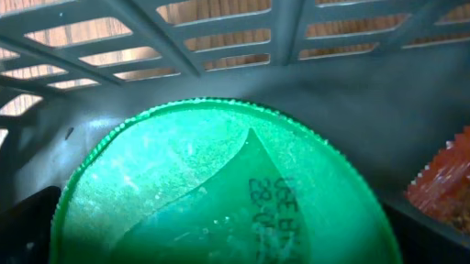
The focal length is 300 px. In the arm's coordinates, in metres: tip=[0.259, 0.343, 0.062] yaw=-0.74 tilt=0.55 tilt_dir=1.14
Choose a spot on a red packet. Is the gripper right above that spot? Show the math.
Red packet: at (449, 190)
Where the gripper would land: (197, 204)
Gap right in the picture ≈ 0.089 m
Gap up in the picture ≈ 0.002 m
Picture right, in the arm's axes = (cos(yaw), sin(yaw)) = (cos(-0.74), sin(-0.74)) = (0.738, -0.674)
Picture up, in the arm's axes = (-sin(yaw), cos(yaw)) = (0.674, 0.738)
Move = gap right · picture right + gap up · picture up = 0.089 · (0.738, -0.674) + 0.002 · (0.674, 0.738) = (0.067, -0.059) m
Goal = tip + move = (0.259, 0.343) + (0.067, -0.059) = (0.326, 0.284) m
Distance to move = √(0.067² + (-0.059)²) = 0.089 m
Lined up (within 0.02 m)? 0.089 ≥ 0.02, so no
